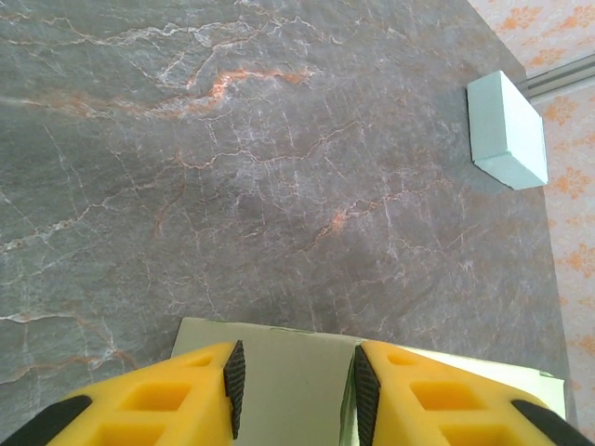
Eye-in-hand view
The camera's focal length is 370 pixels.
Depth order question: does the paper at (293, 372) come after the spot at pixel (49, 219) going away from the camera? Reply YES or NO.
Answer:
NO.
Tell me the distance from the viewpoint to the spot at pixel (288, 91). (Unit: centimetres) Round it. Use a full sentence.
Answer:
The distance between the lens and the spot at pixel (288, 91) is 24cm.
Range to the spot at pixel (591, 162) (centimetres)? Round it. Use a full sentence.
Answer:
From the lens, the spot at pixel (591, 162) is about 64cm away.
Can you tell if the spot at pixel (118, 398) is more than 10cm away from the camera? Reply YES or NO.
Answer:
NO.
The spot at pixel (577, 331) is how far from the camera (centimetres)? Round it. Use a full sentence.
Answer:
In camera coordinates, the spot at pixel (577, 331) has a depth of 61cm.
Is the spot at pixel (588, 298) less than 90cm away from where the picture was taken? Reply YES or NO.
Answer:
YES.
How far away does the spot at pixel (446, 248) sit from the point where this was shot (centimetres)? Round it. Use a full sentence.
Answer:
Relative to the camera, the spot at pixel (446, 248) sits at a depth of 35cm.
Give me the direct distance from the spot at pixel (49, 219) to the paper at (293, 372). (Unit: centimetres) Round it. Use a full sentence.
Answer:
The distance of the spot at pixel (49, 219) from the paper at (293, 372) is about 11cm.
